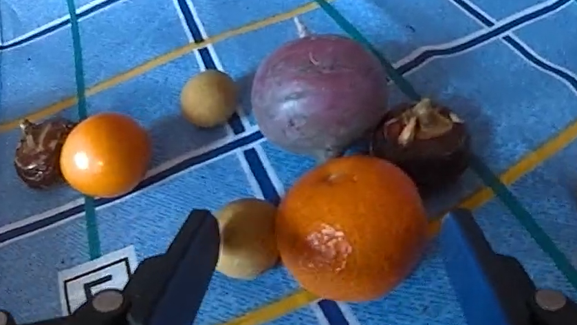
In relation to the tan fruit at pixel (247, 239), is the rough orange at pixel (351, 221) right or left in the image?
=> right
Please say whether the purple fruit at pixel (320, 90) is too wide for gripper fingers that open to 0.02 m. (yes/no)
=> Yes
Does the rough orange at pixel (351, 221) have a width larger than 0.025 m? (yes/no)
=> Yes
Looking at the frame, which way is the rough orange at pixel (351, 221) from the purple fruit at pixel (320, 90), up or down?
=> down
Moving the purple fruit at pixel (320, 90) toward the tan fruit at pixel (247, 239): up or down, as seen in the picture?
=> down
